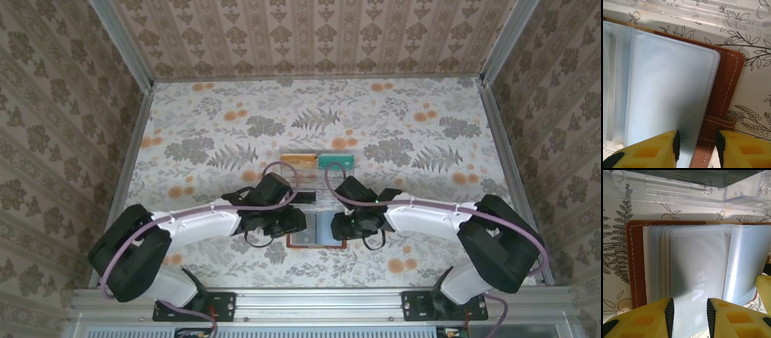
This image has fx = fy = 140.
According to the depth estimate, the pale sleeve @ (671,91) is 3.4 inches from the camera.
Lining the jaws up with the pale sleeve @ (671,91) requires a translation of 0.7 inches left and 1.2 inches up.
